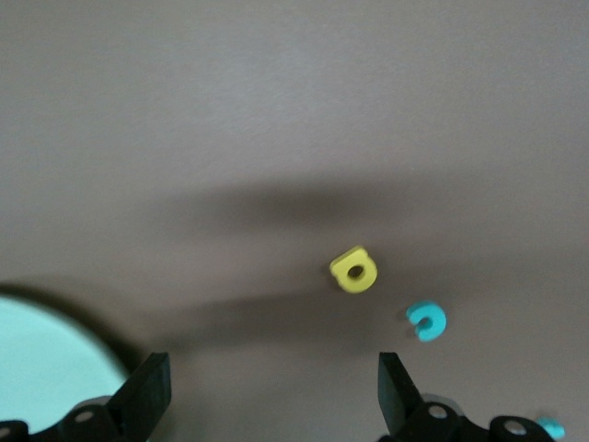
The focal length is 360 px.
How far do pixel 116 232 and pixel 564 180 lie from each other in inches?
11.02

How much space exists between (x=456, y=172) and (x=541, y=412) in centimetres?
18.9

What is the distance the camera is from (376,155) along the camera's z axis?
8.41 inches

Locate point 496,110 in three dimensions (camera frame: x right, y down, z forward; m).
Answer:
(0.118, -0.068, 0.210)

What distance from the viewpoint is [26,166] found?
0.210 m

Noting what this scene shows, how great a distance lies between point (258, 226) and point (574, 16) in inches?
8.52

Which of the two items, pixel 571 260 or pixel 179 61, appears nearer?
pixel 179 61

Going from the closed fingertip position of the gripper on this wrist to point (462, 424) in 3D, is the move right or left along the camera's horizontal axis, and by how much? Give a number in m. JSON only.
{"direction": "right", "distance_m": 0.058}

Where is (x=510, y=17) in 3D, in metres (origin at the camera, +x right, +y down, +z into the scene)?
(0.120, -0.117, 0.199)

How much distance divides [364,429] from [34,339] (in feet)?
0.757

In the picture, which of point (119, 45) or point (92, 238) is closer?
point (119, 45)

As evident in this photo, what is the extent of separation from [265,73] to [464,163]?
0.427 ft

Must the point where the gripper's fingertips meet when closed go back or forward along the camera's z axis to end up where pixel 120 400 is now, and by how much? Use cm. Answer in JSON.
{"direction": "back", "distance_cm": 4.9}

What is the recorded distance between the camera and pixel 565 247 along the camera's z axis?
229mm

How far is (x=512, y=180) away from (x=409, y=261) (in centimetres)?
8.0

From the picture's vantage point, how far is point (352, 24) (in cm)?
19.8

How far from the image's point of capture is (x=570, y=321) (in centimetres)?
24.1

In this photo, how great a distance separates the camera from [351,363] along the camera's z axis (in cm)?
24.3

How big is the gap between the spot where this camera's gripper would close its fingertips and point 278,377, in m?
0.090

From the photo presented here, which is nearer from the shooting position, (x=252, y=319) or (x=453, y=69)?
(x=453, y=69)

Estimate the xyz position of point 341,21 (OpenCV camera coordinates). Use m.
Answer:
(0.025, -0.113, 0.197)

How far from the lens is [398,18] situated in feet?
0.649

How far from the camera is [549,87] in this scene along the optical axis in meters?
0.208

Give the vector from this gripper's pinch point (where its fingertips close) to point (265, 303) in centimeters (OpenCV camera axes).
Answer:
(-1.0, -1.1, 6.8)

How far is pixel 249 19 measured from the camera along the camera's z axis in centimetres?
19.6
